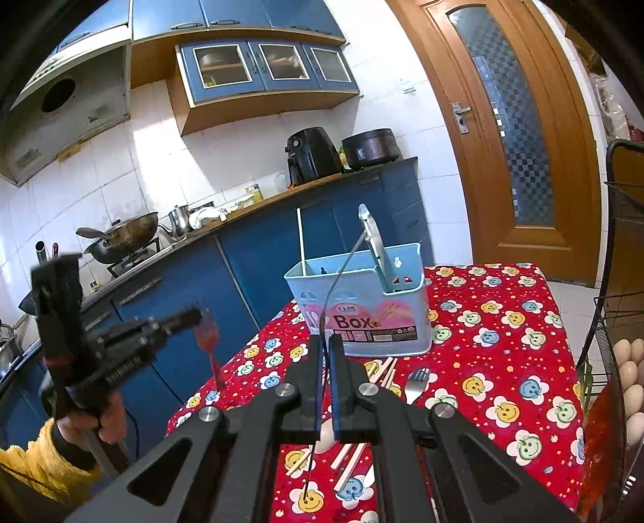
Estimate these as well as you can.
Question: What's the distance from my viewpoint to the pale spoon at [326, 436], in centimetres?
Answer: Depth: 23.7 cm.

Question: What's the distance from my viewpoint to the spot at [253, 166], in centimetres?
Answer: Depth: 124.4 cm.

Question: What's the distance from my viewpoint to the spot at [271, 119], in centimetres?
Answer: Depth: 126.2 cm.

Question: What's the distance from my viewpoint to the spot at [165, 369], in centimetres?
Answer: Depth: 61.5 cm.

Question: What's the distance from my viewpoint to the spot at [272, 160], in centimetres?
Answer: Depth: 130.9 cm.

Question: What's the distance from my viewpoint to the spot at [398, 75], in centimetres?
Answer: Depth: 105.7 cm.

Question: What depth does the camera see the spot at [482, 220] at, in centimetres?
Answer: About 119.1 cm from the camera.

